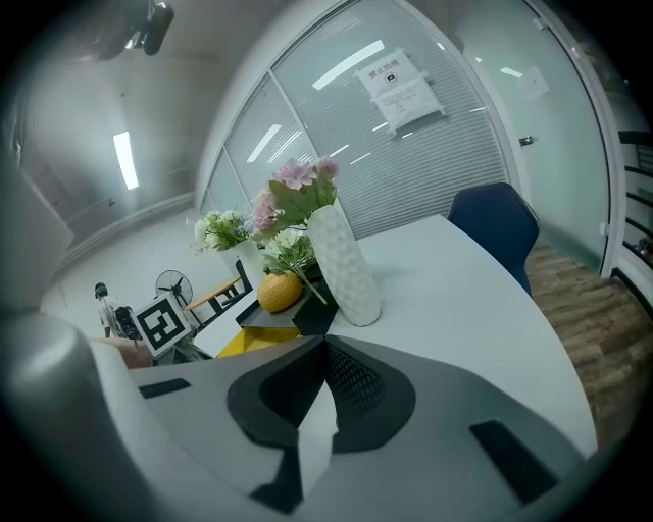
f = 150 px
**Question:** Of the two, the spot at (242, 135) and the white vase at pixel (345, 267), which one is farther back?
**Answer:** the spot at (242, 135)

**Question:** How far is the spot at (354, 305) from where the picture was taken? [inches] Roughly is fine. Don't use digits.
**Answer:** nine inches

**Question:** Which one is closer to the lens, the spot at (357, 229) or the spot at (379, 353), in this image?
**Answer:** the spot at (379, 353)

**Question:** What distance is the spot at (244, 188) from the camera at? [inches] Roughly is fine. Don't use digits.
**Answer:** sixty-six inches

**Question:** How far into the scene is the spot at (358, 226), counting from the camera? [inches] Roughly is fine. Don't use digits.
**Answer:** forty-five inches

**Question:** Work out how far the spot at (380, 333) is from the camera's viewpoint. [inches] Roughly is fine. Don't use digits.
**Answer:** nine inches

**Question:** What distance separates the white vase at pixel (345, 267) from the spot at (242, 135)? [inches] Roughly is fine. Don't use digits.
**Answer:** eighty inches

